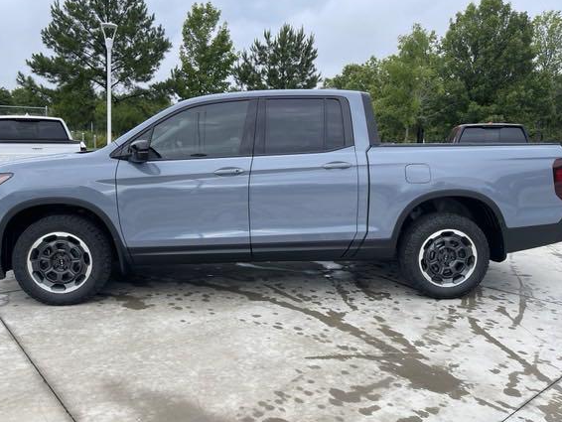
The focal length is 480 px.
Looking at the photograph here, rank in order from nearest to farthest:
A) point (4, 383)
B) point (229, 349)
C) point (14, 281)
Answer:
point (4, 383), point (229, 349), point (14, 281)

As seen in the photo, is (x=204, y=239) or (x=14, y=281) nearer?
(x=204, y=239)

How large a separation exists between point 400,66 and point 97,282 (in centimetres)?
2749

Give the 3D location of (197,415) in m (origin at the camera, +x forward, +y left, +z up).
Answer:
(2.51, 0.44, -1.07)

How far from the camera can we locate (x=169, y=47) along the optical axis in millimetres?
34840

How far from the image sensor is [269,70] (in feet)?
150

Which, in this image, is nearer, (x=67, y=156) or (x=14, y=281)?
(x=67, y=156)

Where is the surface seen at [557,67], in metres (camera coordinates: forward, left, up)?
(53.38, -30.81, 16.06)

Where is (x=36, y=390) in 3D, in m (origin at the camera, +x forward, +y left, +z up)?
(2.72, 1.40, -1.03)

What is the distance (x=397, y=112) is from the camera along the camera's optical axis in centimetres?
2947

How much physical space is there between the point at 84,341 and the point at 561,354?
10.9ft

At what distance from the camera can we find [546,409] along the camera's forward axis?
8.71 ft

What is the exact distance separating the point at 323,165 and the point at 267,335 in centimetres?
148

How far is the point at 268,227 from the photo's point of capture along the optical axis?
408 centimetres

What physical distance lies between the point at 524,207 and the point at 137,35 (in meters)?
34.7

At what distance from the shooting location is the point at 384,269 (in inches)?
215

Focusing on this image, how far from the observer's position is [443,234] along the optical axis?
4.32m

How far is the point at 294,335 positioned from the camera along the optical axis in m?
3.55

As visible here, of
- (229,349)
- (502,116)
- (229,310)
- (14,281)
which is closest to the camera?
(229,349)

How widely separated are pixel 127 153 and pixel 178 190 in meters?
0.54

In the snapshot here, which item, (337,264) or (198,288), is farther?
(337,264)

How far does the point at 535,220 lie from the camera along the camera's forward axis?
4.34 m

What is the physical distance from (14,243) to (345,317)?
2.97m
